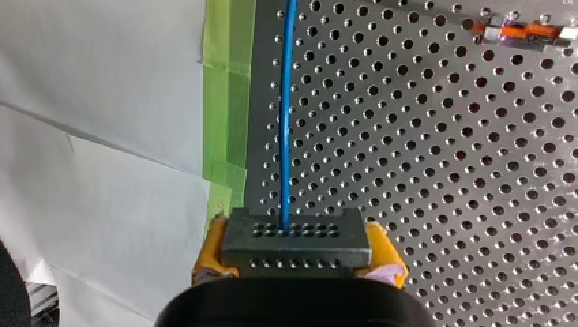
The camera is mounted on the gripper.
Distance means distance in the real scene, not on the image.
- straight-line distance the spot at (83, 150) to the spot at (415, 218): 39 centimeters
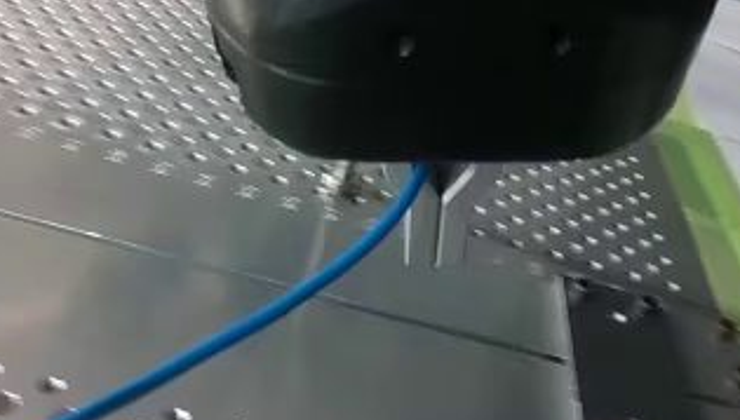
- straight-line distance the spot at (57, 207) to the spot at (261, 263): 8 centimeters
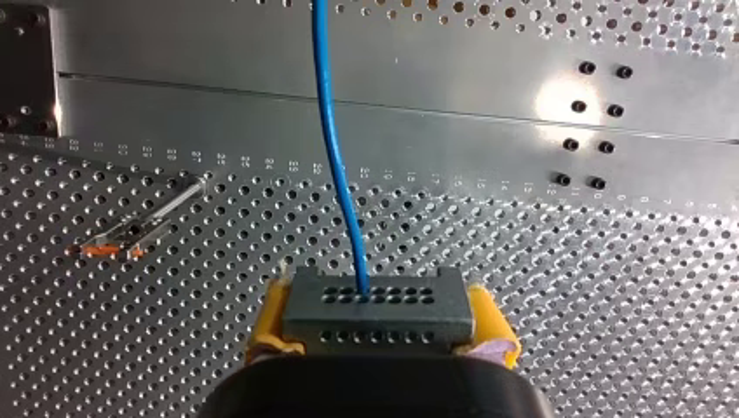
- straight-line distance the spot at (671, 340) to the spot at (556, 392): 12 centimeters
